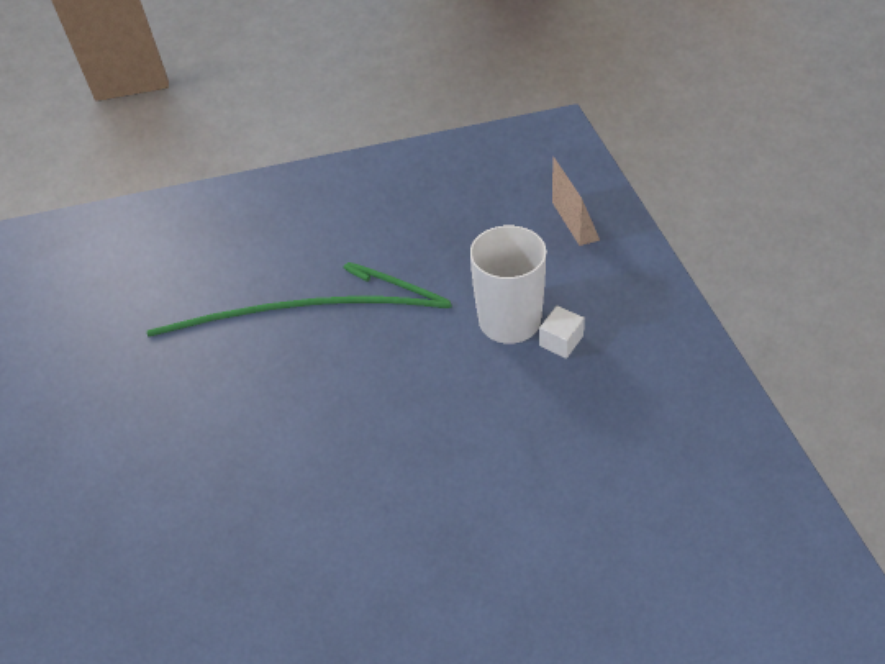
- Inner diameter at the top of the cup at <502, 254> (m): 0.059
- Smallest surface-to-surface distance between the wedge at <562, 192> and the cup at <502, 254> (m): 0.084
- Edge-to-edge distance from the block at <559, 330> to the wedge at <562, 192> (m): 0.102
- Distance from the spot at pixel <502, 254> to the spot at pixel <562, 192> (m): 0.121
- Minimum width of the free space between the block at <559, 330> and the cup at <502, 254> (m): 0.008
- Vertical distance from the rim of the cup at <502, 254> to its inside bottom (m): 0.081
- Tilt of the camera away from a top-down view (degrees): 41
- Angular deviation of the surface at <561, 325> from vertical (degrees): 89
